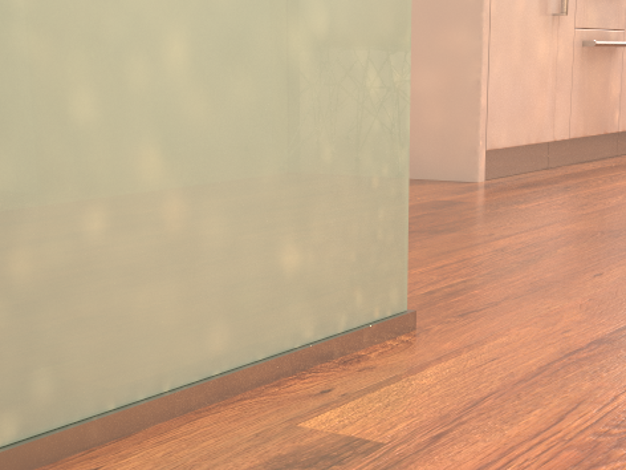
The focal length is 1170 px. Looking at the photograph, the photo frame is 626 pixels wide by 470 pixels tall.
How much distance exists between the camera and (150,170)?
116 cm

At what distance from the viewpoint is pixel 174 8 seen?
117cm

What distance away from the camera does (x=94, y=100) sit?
109 cm

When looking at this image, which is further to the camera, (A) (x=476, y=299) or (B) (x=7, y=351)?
(A) (x=476, y=299)

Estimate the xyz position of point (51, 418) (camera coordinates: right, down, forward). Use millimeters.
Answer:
(-242, 168, 1063)

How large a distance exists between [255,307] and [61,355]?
0.29 meters

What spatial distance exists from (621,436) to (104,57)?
0.60m

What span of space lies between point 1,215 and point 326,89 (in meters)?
0.50

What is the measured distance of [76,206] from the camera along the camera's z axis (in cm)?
108

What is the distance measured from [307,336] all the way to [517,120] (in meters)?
2.54

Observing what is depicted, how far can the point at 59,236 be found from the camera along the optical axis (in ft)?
3.48

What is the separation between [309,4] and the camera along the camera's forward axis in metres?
1.36

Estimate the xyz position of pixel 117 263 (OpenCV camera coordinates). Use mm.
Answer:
(-187, 28, 1124)

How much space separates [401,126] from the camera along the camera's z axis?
5.06ft

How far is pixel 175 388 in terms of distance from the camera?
1.21 metres

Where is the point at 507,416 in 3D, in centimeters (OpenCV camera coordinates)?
(20, 19, 119)

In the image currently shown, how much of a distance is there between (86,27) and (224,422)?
0.40 meters

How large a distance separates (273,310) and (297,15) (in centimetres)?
33

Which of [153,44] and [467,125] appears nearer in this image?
[153,44]

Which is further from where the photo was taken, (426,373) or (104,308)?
(426,373)

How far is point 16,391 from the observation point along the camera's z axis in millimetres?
1027

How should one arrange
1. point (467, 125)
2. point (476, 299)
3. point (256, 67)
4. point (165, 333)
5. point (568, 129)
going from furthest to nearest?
point (568, 129)
point (467, 125)
point (476, 299)
point (256, 67)
point (165, 333)

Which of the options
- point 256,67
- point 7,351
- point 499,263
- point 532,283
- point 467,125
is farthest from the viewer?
point 467,125
